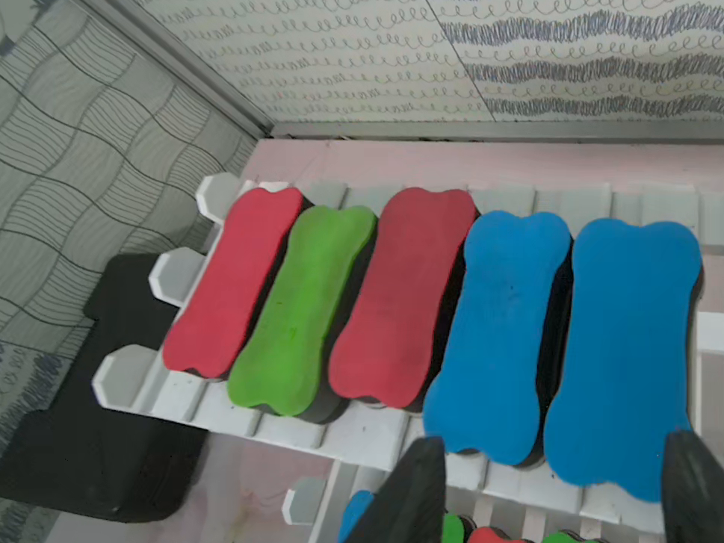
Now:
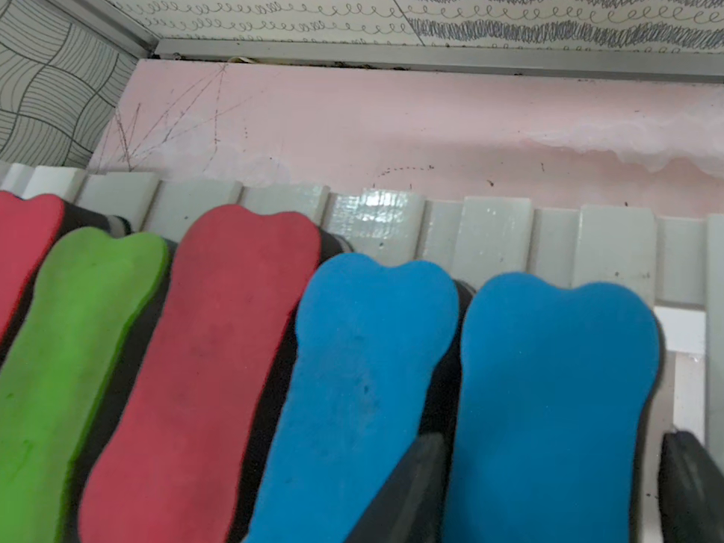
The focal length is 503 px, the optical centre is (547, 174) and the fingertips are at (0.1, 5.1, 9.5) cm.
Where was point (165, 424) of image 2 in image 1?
[381, 315]
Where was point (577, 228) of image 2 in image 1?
[642, 204]
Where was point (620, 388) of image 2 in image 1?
[676, 282]
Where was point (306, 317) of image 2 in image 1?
[470, 248]
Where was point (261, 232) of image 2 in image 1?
[436, 202]
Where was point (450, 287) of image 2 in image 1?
[562, 226]
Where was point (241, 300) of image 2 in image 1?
[427, 241]
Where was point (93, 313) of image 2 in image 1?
[329, 253]
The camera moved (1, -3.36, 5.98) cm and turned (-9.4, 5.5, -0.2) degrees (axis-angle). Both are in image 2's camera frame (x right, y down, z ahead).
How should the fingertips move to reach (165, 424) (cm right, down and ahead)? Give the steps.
In image 1: (381, 315)
Lens distortion: small
Corrected for the turn = (381, 315) rotated by (9.4, -5.5, 0.2) degrees = (331, 232)
Disparity in y = 232 - 424 = -192 px
Pixels from centre = 232 - 174 = 58 px
Depth = (focal length × move down - pixels from centre × move ahead) / disparity = (503 × (-3.36) - 58 × 5.98) / (-192) = (-1690.08 - 346.84) / (-192) = -2036.92 / (-192) = 10.6 cm
Right of the camera ≈ -8.1 cm
Down from the camera ≈ 4.9 cm
From the fingertips = (right, down, depth) - fingertips = (-8.1, 4.9, 10.6) - (0.1, 5.1, 9.5) = (-8.2, -0.2, 1.1) cm
Between the fingers? no
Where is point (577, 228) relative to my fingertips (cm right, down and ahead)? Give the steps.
In image 1: (642, 204)
Lens distortion: small
Corrected for the turn = (642, 204) rotated by (9.4, -5.5, 0.2) degrees = (593, 122)
Disparity in y = 122 - 228 = -106 px
Pixels from centre = 122 - 174 = -52 px
Depth = (focal length × move down - pixels from centre × move ahead) / disparity = (503 × (-3.36) - (-52) × 5.98) / (-106) = (-1690.08 - (-310.96)) / (-106) = -1379.12 / (-106) = 13.0 cm
Right of the camera = (x - centre x) × depth / focal length = (577 - 547) × 13.0 / 503 = 0.8 cm
Down from the camera = (y - centre y) × depth / focal length = (228 - 174) × 13.0 / 503 = 1.4 cm
From the fingertips = (right, down, depth) - fingertips = (0.8, 1.4, 13.0) - (0.1, 5.1, 9.5) = (0.7, -3.7, 3.5) cm
Between the fingers? no
